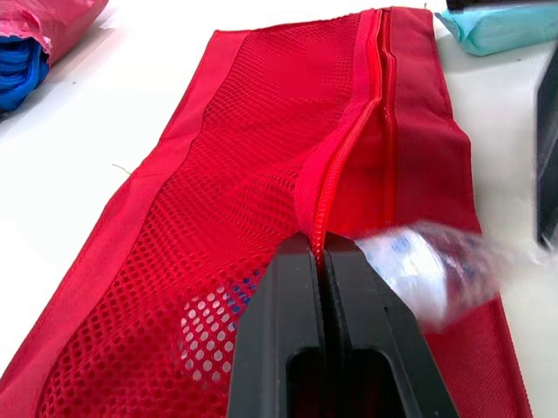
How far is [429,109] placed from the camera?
175 mm

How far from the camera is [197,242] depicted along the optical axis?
0.14 metres

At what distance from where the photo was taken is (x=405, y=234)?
11.4 centimetres

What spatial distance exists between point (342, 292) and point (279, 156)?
0.374ft

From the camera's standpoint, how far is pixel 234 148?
0.18m

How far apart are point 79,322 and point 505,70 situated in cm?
24.6

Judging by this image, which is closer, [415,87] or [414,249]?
[414,249]

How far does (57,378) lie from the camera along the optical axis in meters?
0.10

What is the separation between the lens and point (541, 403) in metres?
0.10

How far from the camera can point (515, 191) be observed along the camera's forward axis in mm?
142

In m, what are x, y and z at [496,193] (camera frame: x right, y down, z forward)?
(0.091, -0.007, 0.143)

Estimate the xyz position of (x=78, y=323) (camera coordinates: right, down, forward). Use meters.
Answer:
(-0.071, 0.039, 0.118)

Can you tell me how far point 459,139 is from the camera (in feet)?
0.53

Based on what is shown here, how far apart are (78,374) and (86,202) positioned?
0.366 feet

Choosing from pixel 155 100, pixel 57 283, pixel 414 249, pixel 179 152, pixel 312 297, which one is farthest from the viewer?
pixel 155 100

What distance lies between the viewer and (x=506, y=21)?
0.20 metres

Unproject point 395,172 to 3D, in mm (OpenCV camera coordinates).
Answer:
(51, -17, 152)

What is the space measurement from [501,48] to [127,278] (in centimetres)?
24.3

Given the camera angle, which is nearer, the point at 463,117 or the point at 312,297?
the point at 312,297

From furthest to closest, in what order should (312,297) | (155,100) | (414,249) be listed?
(155,100) > (414,249) > (312,297)

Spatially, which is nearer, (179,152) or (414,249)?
(414,249)

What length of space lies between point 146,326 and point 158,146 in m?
0.13

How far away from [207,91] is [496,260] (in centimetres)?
19.2
